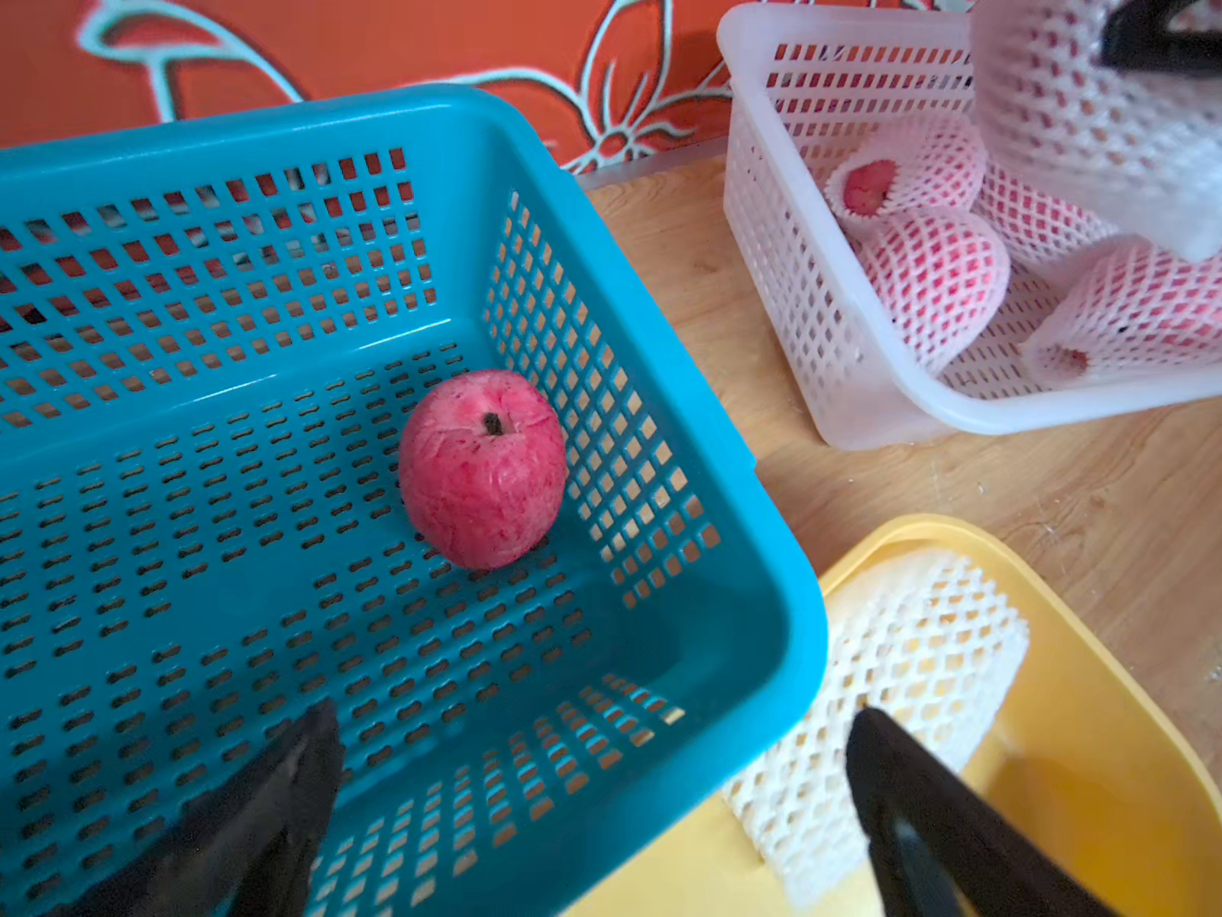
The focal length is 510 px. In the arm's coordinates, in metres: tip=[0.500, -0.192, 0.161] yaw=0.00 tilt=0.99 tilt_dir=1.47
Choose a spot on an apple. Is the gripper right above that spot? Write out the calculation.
Apple: at (481, 456)
Going straight down, the gripper lands at: (559, 741)
Gap right in the image: about -0.032 m
Gap up in the image: about 0.084 m
Image right, in the arm's axes = (cos(yaw), sin(yaw)) = (cos(0.00), sin(0.00)) = (1.000, 0.000)
Image up, in the arm's axes = (-sin(yaw), cos(yaw)) = (0.000, 1.000)
Move = gap right * image right + gap up * image up = -0.032 * (1.000, 0.000) + 0.084 * (0.000, 1.000) = (-0.032, 0.084) m
New position = tip + move = (0.500, -0.192) + (-0.032, 0.084) = (0.468, -0.108) m
Length of the move = sqrt((-0.032)^2 + 0.084^2) = 0.090 m
Lined up (within 0.02 m)? 0.090 >= 0.02, so no
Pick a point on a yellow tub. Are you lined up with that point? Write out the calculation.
Yellow tub: at (1087, 769)
Going straight down, the gripper lands at: (559, 741)
Gap right in the image: about 0.229 m
Gap up in the image: about -0.011 m
Image right, in the arm's axes = (cos(yaw), sin(yaw)) = (cos(0.00), sin(0.00)) = (1.000, 0.000)
Image up, in the arm's axes = (-sin(yaw), cos(yaw)) = (0.000, 1.000)
Move = gap right * image right + gap up * image up = 0.229 * (1.000, 0.000) + (-0.011) * (0.000, 1.000) = (0.229, -0.011) m
New position = tip + move = (0.500, -0.192) + (0.229, -0.011) = (0.729, -0.203) m
Length of the move = sqrt(0.229^2 + (-0.011)^2) = 0.229 m
Lined up (within 0.02 m)? 0.229 >= 0.02, so no
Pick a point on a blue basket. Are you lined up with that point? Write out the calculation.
Blue basket: at (160, 319)
Going straight down, the gripper lands at: (559, 741)
Gap right in the image: about -0.177 m
Gap up in the image: about 0.151 m
Image right, in the arm's axes = (cos(yaw), sin(yaw)) = (cos(0.00), sin(0.00)) = (1.000, 0.000)
Image up, in the arm's axes = (-sin(yaw), cos(yaw)) = (0.000, 1.000)
Move = gap right * image right + gap up * image up = -0.177 * (1.000, 0.000) + 0.151 * (0.000, 1.000) = (-0.177, 0.151) m
New position = tip + move = (0.500, -0.192) + (-0.177, 0.151) = (0.323, -0.041) m
Length of the move = sqrt((-0.177)^2 + 0.151^2) = 0.233 m
Lined up (within 0.02 m)? 0.233 >= 0.02, so no
